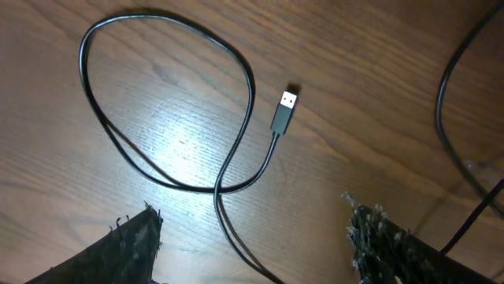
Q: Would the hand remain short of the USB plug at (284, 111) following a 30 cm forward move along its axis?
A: nope
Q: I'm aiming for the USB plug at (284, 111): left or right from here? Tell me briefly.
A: In this image, the USB plug at (284, 111) sits on the gripper's right.
